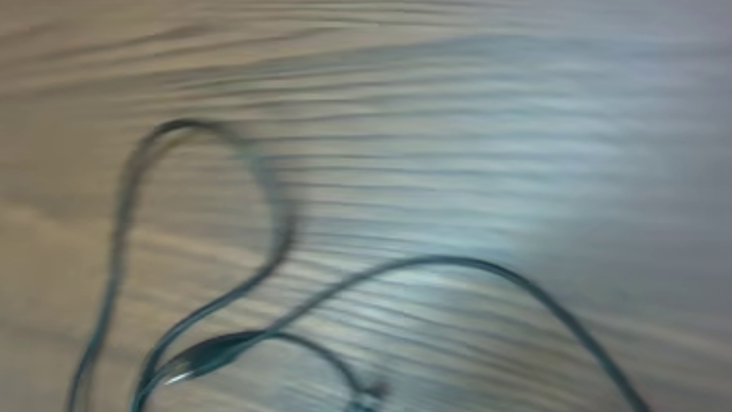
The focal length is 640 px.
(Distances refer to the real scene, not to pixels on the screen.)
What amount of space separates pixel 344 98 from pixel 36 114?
7.95 inches

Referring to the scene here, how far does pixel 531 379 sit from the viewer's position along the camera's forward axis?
12.19 inches

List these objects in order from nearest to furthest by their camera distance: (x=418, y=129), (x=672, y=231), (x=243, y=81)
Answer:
(x=672, y=231) → (x=418, y=129) → (x=243, y=81)

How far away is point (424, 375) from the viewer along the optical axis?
32.1cm

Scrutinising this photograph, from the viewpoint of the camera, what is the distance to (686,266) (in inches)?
11.77

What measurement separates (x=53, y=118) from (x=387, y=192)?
0.713 feet

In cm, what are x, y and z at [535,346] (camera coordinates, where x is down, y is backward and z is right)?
(6.7, -31.0, 7.9)

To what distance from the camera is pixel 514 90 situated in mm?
319

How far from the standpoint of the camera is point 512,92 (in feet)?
1.05

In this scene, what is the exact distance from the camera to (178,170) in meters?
0.36

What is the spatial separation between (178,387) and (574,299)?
0.713 ft

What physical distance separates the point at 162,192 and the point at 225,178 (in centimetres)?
4.1

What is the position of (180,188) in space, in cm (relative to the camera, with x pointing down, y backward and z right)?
(-1.0, -35.7, -10.7)

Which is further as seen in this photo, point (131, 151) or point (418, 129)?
point (131, 151)

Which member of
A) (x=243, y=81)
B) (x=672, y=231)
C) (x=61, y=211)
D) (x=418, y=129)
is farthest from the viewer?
(x=61, y=211)

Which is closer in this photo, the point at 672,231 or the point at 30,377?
the point at 672,231

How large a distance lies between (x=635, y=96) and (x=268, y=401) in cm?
23.4

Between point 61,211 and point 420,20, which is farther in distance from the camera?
point 61,211

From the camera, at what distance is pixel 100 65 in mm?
373

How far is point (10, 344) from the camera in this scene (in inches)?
14.95

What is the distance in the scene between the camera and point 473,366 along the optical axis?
1.036 feet

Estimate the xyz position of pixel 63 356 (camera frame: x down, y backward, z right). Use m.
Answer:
(0.094, -0.370, -0.190)

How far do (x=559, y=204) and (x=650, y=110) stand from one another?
0.182 ft
